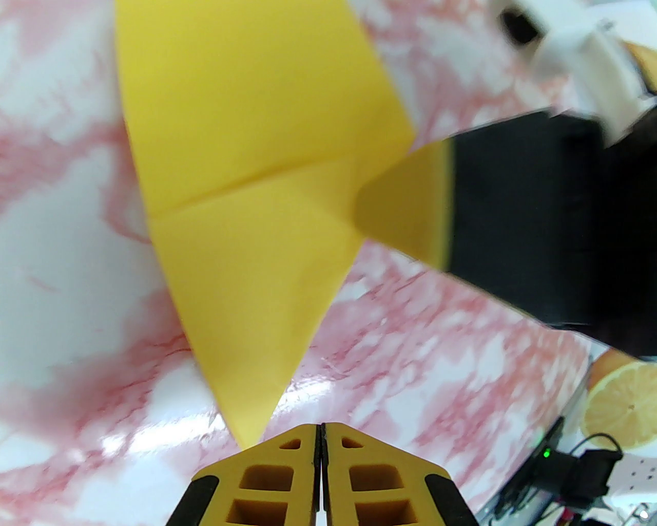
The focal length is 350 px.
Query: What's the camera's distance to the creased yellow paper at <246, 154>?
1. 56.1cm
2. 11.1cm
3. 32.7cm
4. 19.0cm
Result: 2
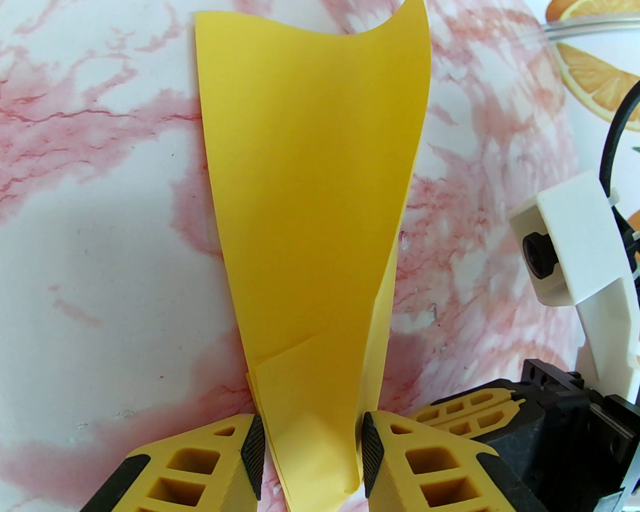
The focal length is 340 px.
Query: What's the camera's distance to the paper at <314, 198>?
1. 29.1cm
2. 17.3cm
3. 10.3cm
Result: 3
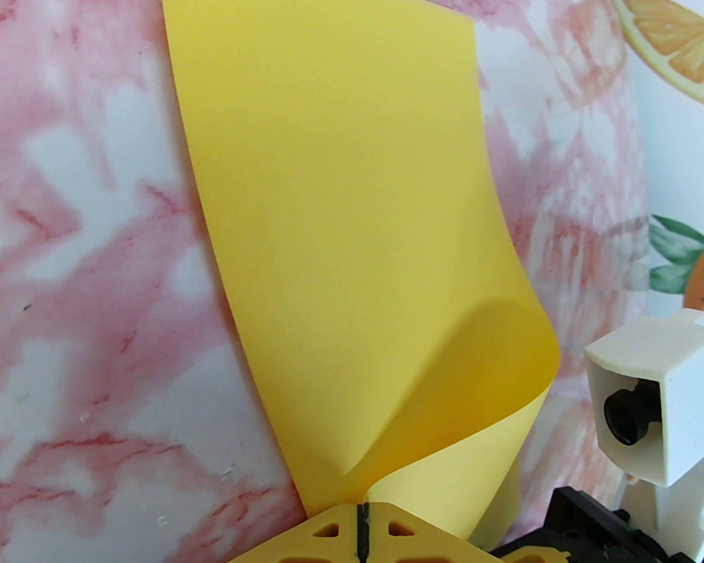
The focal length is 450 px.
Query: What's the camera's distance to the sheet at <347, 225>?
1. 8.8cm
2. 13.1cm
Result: 1
